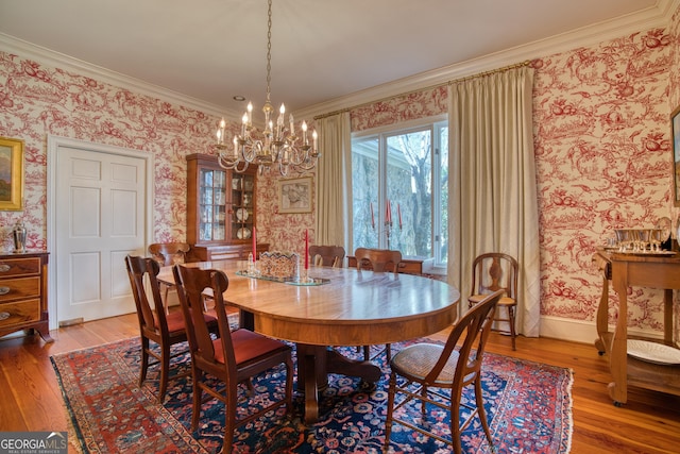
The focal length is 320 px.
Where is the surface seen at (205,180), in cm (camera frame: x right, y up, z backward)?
(-186, 65, -448)

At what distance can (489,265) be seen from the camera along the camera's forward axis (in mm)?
3326

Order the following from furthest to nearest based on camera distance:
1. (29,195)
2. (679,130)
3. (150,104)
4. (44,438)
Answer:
(150,104), (29,195), (679,130), (44,438)

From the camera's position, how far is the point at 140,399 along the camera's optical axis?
202 cm

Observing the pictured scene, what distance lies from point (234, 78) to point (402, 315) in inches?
139

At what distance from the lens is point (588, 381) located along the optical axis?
7.39 ft

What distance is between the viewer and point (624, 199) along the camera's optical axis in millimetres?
2799

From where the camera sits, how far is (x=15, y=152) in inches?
122

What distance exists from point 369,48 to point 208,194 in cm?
284

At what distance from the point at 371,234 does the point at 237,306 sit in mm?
2985

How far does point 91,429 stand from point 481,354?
81.0 inches

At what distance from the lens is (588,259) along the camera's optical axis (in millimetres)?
2959

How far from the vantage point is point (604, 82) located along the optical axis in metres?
2.88

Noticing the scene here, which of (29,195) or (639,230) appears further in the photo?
(29,195)

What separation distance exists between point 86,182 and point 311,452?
3765 millimetres

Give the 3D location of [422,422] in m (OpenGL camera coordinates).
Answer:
(0.45, -1.08, -1.78)

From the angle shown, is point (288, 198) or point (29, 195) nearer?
point (29, 195)

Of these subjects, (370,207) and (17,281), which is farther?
(370,207)

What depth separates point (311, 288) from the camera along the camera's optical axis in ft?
6.34

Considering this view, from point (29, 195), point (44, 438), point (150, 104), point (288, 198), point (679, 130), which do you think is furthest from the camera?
point (288, 198)

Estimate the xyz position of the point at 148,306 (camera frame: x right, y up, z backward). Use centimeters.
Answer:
(-122, -50, -205)

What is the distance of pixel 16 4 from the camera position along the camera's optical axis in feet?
8.32

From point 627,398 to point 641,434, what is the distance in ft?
1.36
